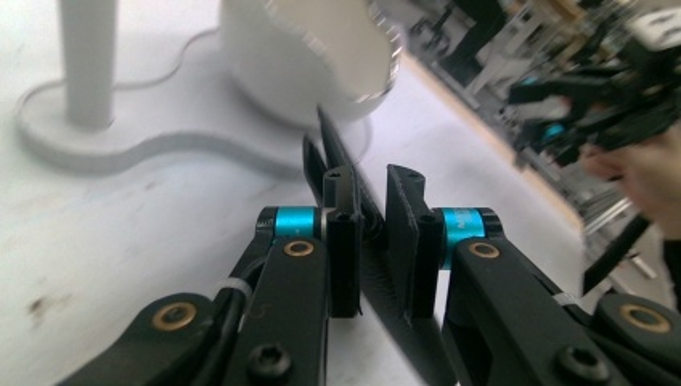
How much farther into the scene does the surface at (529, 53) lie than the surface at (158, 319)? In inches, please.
101.6 inches
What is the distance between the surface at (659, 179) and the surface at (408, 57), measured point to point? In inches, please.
14.5 inches
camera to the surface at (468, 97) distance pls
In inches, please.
107.6 inches
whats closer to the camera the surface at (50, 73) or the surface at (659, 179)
the surface at (50, 73)
